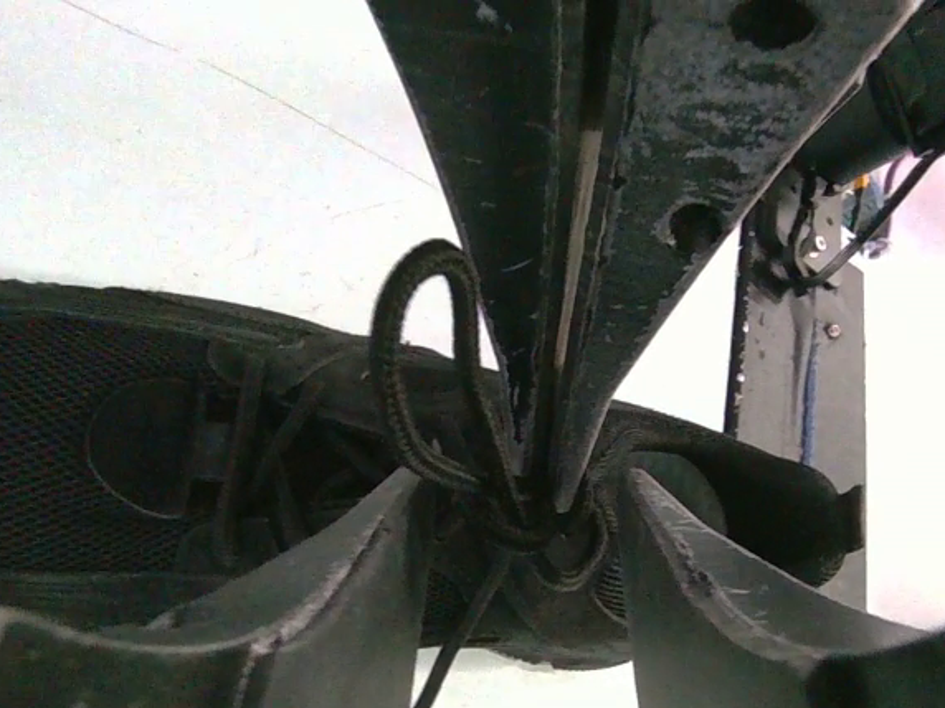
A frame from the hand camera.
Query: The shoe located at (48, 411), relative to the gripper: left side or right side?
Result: left
